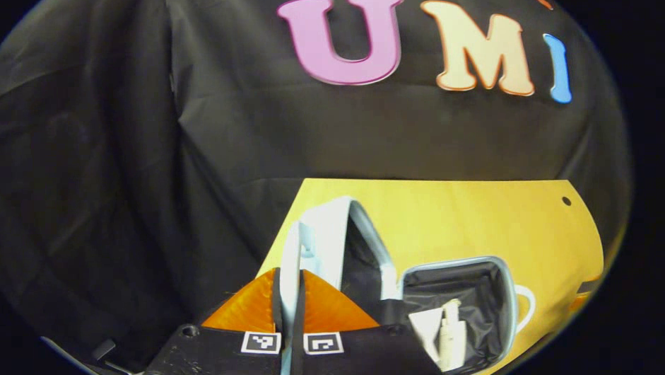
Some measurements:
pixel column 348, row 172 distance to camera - 795 millimeters
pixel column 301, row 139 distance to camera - 715 millimeters
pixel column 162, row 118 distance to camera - 546 millimeters
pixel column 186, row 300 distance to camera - 669 millimeters
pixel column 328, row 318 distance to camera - 83 millimeters
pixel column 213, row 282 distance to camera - 763 millimeters
